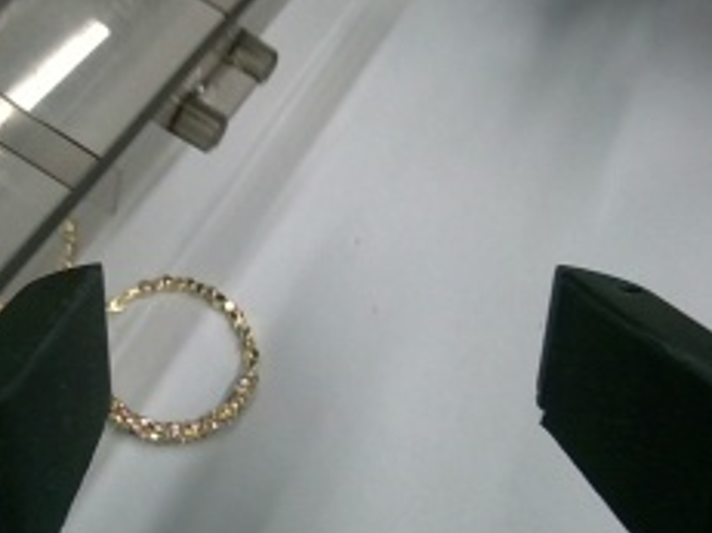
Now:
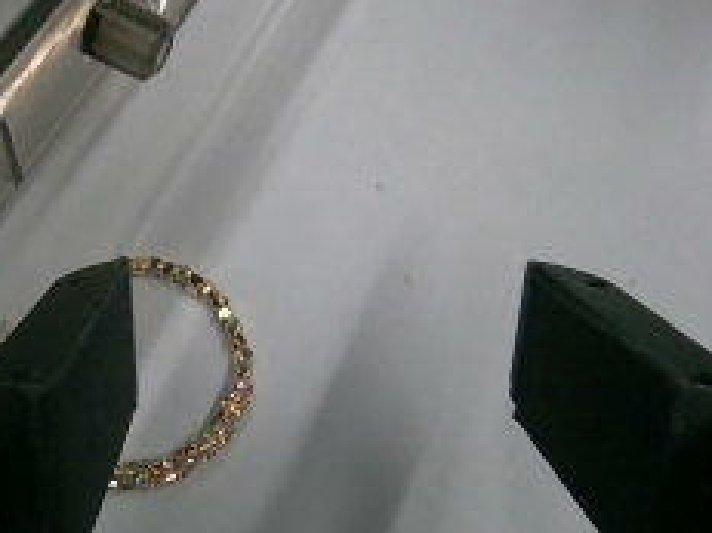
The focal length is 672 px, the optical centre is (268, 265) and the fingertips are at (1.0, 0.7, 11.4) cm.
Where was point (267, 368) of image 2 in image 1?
[270, 365]
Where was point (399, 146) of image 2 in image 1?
[374, 212]
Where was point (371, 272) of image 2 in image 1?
[350, 303]
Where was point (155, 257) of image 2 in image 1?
[191, 278]
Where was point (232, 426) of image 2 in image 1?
[243, 404]
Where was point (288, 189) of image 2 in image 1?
[290, 238]
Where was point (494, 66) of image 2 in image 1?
[446, 158]
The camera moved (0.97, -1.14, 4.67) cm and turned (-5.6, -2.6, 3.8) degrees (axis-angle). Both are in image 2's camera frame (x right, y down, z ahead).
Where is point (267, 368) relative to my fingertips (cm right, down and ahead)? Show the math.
Same point in image 1: (270, 365)
Lens distortion: small
Corrected for the turn = (270, 365) rotated by (5.6, 2.6, -3.8) degrees = (305, 297)
Disparity in y = 297 - 368 = -71 px
Pixels from centre = 297 - 265 = 32 px
Depth = (focal length * move down - pixels from centre * move ahead) / disparity = (672 * (-1.14) - 32 * 4.67) / (-71) = (-766.08 - 149.44) / (-71) = -915.52 / (-71) = 12.9 cm
Right of the camera = (x - centre x) * depth / focal length = (267 - 268) * 12.9 / 672 = 0.0 cm
Down from the camera = (y - centre y) * depth / focal length = (368 - 265) * 12.9 / 672 = 2.0 cm
Offset = (right, down, depth) - fingertips = (0.0, 2.0, 12.9) - (1.0, 0.7, 11.4) = (-1.0, 1.3, 1.5) cm
Between the fingers? maybe
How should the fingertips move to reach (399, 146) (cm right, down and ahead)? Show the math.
Same point in image 1: (374, 212)
Lens distortion: small
Corrected for the turn = (374, 212) rotated by (5.6, 2.6, -3.8) degrees = (401, 136)
Disparity in y = 136 - 146 = -10 px
Pixels from centre = 136 - 265 = -129 px
Depth = (focal length * move down - pixels from centre * move ahead) / disparity = (672 * (-1.14) - (-129) * 4.67) / (-10) = (-766.08 - (-602.43)) / (-10) = -163.65 / (-10) = 16.4 cm
Right of the camera = (x - centre x) * depth / focal length = (399 - 268) * 16.4 / 672 = 3.2 cm
Down from the camera = (y - centre y) * depth / focal length = (146 - 265) * 16.4 / 672 = -2.9 cm
Offset = (right, down, depth) - fingertips = (3.2, -2.9, 16.4) - (1.0, 0.7, 11.4) = (2.2, -3.6, 5.0) cm
Between the fingers? no
